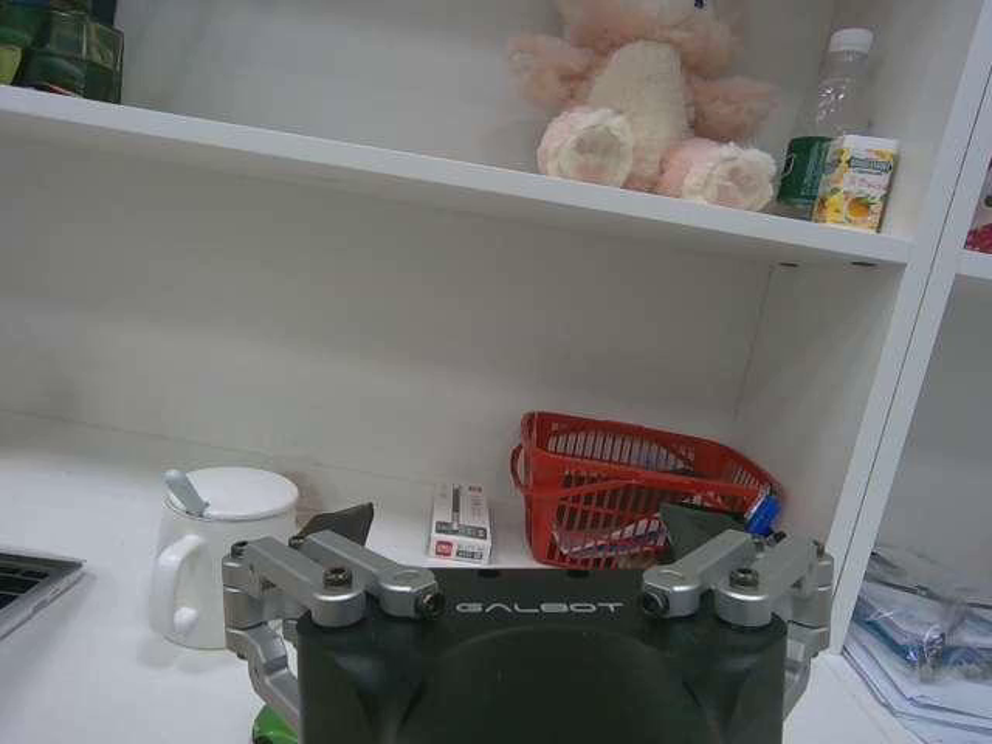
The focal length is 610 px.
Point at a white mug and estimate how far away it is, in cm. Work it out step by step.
Location: (253, 502)
Edges: (208, 648), (236, 469)
Size in the image = sqrt((236 - 208)^2 + (648 - 469)^2) = 181 px
True size ≈ 12.0 cm
Depth = focal length * true size / size in the image = 610 * 12.0 / 181 = 40.4 cm
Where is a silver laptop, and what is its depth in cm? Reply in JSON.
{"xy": [33, 577], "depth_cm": 42.2}
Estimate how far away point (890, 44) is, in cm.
52.5
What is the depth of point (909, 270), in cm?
45.4
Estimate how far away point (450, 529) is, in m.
0.58
